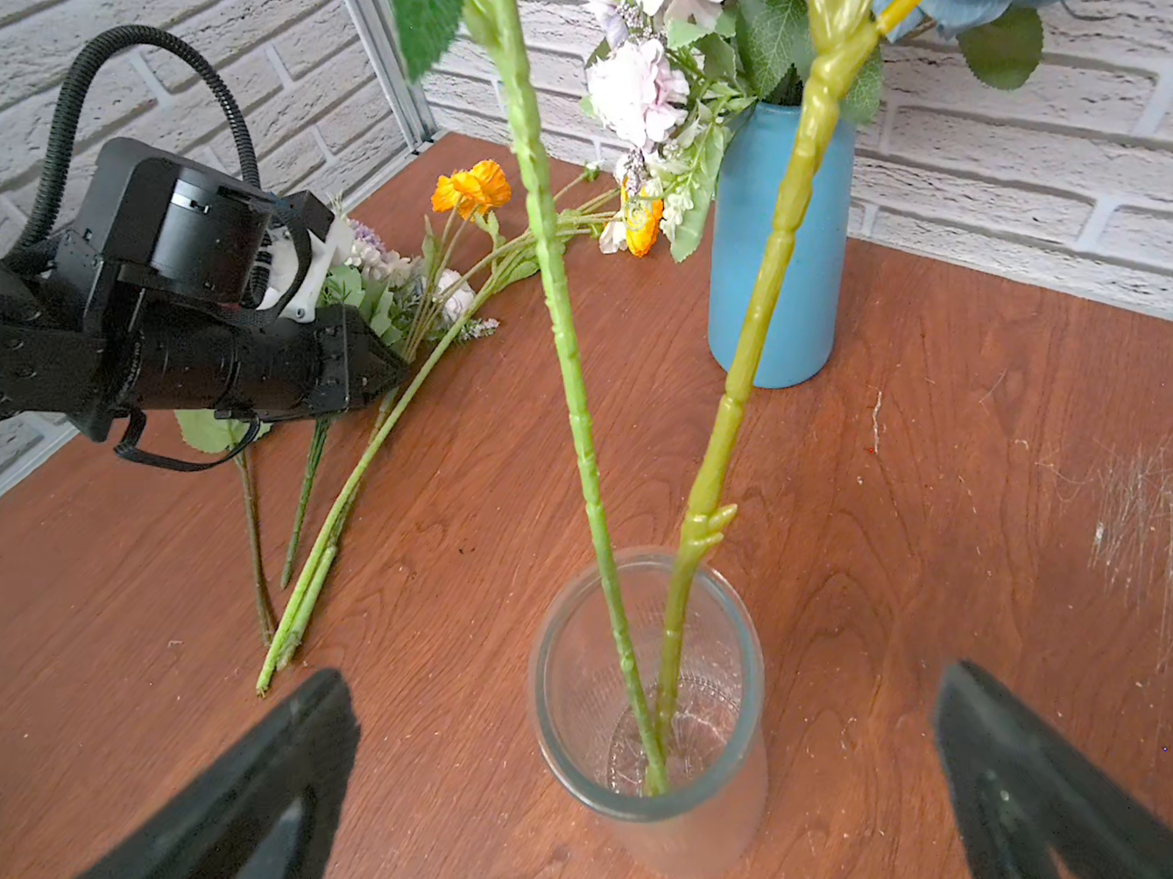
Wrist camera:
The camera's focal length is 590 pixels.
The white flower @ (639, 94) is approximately 3.6 cm in width.
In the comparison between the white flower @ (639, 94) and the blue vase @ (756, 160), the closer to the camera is the white flower.
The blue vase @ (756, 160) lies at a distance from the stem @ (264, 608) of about 42.2 cm.
